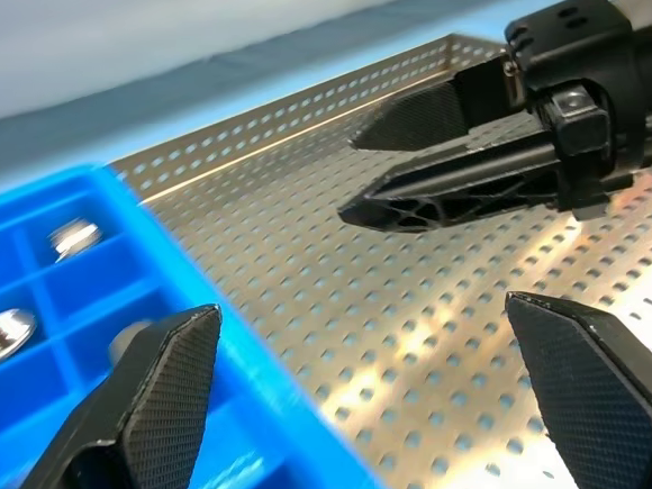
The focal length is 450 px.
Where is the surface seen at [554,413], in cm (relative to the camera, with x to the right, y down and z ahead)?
(4.5, 3.3, 8.6)

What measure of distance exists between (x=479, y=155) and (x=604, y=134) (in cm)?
3.6

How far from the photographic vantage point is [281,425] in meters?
0.144

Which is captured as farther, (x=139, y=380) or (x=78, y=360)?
(x=78, y=360)

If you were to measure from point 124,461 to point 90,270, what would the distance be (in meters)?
0.206

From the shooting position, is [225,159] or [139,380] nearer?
[139,380]

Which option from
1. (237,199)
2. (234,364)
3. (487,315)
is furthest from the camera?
(237,199)

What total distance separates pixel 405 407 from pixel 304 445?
9.0 cm

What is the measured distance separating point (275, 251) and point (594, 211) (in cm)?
20.2

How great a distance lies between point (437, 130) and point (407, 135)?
14 millimetres

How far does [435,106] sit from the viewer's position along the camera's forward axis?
194mm

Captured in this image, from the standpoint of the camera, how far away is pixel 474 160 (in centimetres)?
14.5

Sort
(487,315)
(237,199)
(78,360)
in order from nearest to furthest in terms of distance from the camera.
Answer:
(78,360) → (487,315) → (237,199)

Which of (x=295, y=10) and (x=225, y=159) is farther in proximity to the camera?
(x=295, y=10)

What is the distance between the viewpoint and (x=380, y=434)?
20.3 centimetres

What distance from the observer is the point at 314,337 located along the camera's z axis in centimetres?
24.9

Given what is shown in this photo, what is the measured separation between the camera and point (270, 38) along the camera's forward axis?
613 mm

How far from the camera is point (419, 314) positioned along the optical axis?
0.260 meters

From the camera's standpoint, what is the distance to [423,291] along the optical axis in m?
0.273

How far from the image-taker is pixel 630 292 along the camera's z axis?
0.895 ft

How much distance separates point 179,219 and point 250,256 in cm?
7.8

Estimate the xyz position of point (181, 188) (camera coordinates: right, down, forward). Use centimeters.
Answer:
(-12.4, -4.8, 37.8)

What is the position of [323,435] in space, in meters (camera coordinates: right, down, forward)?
(-0.001, 0.063, 0.144)
